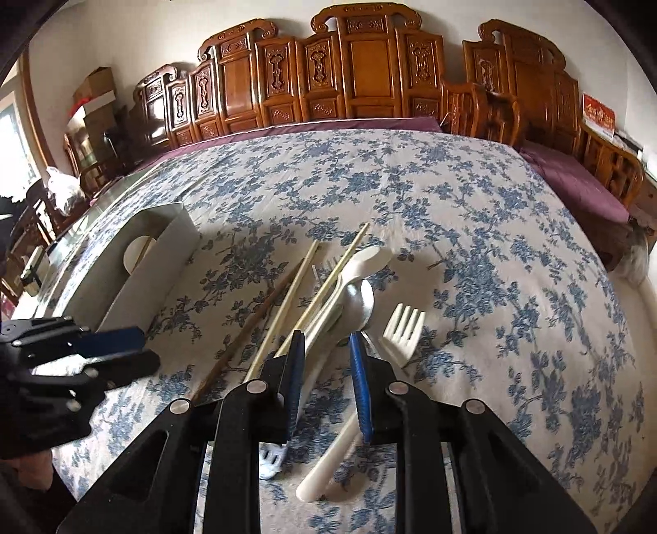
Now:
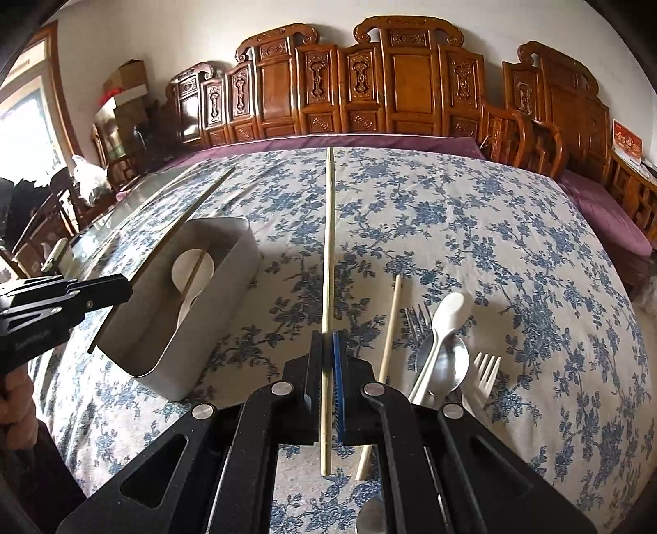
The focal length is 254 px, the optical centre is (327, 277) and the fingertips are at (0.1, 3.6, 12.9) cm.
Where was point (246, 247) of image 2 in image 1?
[181, 228]
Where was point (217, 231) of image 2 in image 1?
[161, 217]
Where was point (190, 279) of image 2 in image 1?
[138, 262]
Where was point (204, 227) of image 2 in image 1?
[151, 216]
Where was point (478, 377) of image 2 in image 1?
[391, 330]
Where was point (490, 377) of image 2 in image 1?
[414, 333]
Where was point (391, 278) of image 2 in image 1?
[311, 242]
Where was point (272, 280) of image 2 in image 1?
[206, 256]
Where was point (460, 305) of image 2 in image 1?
[373, 255]
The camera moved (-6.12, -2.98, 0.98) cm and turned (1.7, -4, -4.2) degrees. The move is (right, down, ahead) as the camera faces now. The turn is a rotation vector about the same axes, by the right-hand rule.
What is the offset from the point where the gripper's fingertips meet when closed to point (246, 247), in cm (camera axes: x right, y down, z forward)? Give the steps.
Match in image 1: (181, 228)
Lens distortion: too large to triangulate
Depth by eye ≈ 25.6 cm
Right of the camera ≈ -8.5 cm
Down from the camera ≈ -3.1 cm
From the fingertips = (right, down, depth) − fingertips = (-8.5, -3.1, 25.6) − (0.1, 3.6, 12.9) = (-8.6, -6.7, 12.7) cm
Between the fingers? no
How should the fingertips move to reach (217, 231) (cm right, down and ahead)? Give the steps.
Match in image 1: (161, 217)
Lens distortion: too large to triangulate
Depth by eye ≈ 29.3 cm
Right of the camera ≈ -13.7 cm
Down from the camera ≈ -5.8 cm
From the fingertips = (right, down, depth) − fingertips = (-13.7, -5.8, 29.3) − (0.1, 3.6, 12.9) = (-13.8, -9.4, 16.4) cm
Between the fingers? no
